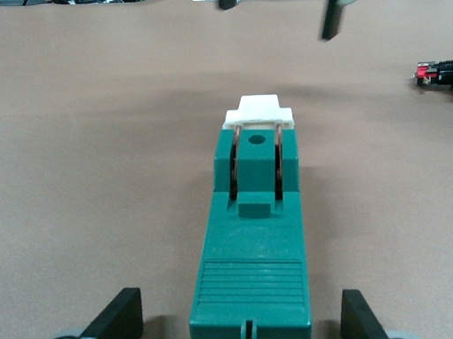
TCP correction for the load switch near (252, 248): Right by 0.2 inches and up by 1.4 inches.
the load switch near (252, 248) depth value: 5.6 inches.
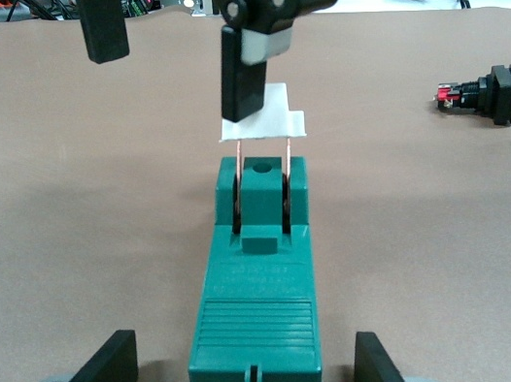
TCP correction for the load switch near (258, 306): Right by 0.2 inches and up by 1.2 inches.
the load switch near (258, 306) depth value: 5.4 inches.
